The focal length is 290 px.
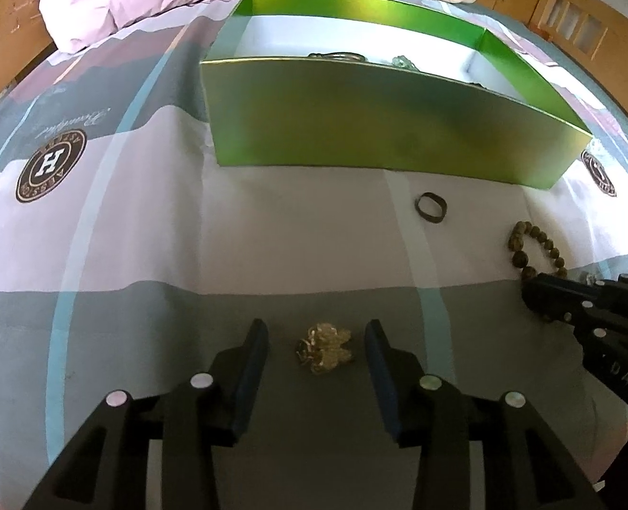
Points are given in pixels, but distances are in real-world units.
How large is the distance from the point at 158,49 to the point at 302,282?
0.343m

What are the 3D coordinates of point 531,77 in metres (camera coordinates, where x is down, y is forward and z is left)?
(-0.173, 0.186, -0.212)

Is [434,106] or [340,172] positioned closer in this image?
[434,106]

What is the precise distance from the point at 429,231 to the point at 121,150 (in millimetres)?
216

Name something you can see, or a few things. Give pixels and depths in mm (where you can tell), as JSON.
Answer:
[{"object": "dark ring band", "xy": [431, 207]}, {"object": "green box", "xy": [362, 131], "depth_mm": 150}, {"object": "gold brooch", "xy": [324, 347], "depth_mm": 114}, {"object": "bracelet", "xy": [536, 247]}]

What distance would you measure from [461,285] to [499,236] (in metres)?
0.053

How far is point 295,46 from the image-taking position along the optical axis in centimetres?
25.8

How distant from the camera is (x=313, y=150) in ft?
0.528

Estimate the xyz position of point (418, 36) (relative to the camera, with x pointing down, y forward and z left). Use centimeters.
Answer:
(-24.7, 24.7, -11.8)

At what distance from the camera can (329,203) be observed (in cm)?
16.2

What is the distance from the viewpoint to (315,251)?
147 millimetres

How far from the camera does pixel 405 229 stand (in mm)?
159

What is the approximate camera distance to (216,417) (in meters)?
0.066

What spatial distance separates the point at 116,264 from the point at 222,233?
0.206 ft

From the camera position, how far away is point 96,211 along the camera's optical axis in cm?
14.5

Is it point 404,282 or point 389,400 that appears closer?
point 389,400

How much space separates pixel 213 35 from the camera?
0.907 feet

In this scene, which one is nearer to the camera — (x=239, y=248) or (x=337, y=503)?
(x=337, y=503)
